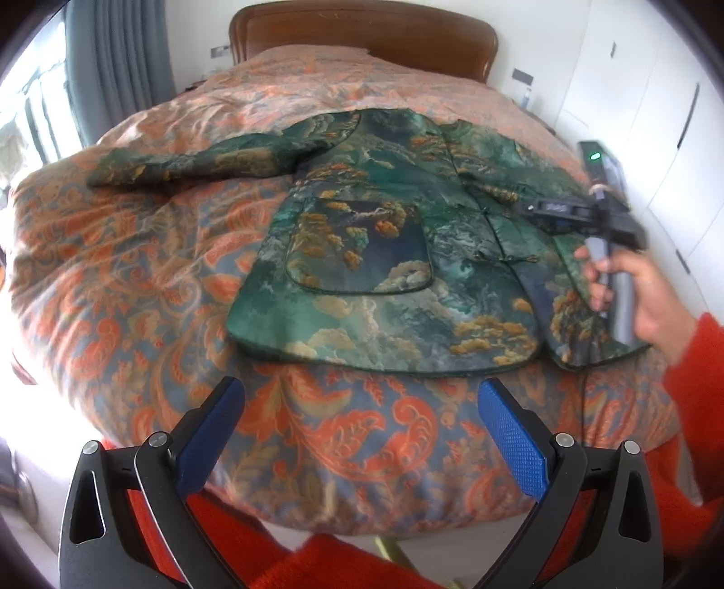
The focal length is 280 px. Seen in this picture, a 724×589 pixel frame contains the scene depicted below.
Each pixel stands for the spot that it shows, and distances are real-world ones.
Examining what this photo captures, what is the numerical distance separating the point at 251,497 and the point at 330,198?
0.323 meters

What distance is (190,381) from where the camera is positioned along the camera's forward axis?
191 millimetres

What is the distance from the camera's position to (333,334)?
21.7cm

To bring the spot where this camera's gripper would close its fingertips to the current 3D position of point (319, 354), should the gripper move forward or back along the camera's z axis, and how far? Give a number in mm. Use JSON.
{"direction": "forward", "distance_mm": 79}

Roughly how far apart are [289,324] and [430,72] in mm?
1825

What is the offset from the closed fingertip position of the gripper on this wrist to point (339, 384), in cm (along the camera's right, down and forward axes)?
(-1.7, 3.5, 9.2)

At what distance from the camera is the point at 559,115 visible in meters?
1.420

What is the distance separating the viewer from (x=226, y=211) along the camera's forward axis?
1.090 ft

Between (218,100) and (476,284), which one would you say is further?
(218,100)

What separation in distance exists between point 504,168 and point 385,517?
0.543 m

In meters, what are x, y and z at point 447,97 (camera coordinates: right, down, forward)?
(0.355, -0.822, 0.864)

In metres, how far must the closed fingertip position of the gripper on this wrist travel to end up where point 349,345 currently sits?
0.083

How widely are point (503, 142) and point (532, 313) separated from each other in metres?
0.495

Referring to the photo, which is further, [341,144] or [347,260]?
[341,144]

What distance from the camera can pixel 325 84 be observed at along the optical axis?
0.789 meters

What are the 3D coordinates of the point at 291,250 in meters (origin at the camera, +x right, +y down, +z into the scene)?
(-0.066, -0.048, 0.261)

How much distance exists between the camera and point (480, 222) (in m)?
0.317

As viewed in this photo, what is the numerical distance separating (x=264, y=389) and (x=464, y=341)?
0.174 metres

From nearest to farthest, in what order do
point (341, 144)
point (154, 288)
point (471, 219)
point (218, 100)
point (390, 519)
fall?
point (390, 519)
point (154, 288)
point (471, 219)
point (341, 144)
point (218, 100)

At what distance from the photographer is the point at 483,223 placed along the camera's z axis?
1.040 feet

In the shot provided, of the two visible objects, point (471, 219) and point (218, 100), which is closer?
point (471, 219)

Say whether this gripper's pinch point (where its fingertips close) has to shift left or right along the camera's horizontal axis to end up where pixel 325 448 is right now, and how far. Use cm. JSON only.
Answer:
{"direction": "left", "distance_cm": 2.8}

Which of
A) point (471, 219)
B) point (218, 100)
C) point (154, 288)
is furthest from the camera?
point (218, 100)

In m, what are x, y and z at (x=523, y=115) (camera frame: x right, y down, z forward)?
(0.762, -0.859, 0.909)

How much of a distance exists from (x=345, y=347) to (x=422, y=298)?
0.261 ft

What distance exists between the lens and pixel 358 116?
0.467 meters

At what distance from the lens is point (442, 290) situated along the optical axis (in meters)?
0.243
